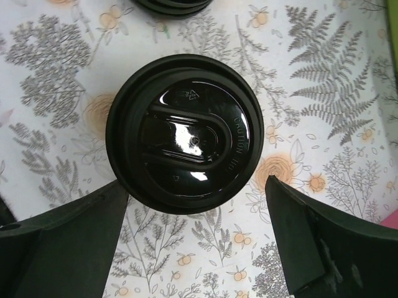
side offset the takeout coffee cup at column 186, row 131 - left 0.005 m
